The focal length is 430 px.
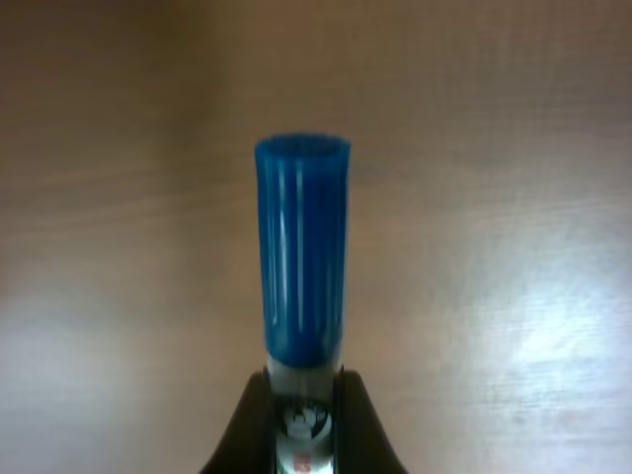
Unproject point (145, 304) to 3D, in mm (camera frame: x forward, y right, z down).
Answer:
(218, -88, 35)

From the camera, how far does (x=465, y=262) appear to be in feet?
0.630

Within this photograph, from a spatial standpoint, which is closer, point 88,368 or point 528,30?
point 528,30

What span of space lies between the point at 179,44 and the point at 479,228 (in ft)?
0.485

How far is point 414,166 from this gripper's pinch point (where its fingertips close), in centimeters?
11.5

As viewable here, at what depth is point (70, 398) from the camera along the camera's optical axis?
9.71 inches

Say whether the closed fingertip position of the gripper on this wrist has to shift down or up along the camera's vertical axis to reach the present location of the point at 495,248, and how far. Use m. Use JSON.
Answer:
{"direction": "up", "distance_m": 0.030}

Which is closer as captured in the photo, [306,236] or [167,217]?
[306,236]

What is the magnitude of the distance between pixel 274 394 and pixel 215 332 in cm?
14.7

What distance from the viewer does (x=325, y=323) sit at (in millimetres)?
73

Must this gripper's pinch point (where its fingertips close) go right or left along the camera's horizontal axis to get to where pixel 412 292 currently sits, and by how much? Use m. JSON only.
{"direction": "right", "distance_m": 0.047}

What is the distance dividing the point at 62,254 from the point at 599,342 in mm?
263

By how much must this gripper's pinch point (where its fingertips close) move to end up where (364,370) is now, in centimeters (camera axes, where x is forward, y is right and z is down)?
(12.3, 2.6, 3.3)

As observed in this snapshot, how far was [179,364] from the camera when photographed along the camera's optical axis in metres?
0.229

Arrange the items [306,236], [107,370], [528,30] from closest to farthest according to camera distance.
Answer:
1. [306,236]
2. [528,30]
3. [107,370]

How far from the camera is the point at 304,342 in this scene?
0.073m

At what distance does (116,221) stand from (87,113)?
51mm

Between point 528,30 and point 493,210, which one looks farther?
point 493,210

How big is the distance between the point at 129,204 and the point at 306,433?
0.516 ft

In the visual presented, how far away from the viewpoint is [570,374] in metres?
0.206

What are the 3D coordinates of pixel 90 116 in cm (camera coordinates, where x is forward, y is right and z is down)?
(18.7, -10.0, -5.4)

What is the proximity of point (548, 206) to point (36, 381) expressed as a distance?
28.6 centimetres

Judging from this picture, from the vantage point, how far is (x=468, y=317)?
20.1cm

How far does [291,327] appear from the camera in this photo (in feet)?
0.234

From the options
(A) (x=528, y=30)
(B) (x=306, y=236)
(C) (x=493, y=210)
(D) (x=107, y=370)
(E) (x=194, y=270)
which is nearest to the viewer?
(B) (x=306, y=236)

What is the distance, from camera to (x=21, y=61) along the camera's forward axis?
0.182 meters

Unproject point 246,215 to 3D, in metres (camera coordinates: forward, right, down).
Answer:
(0.195, -0.032, -0.010)
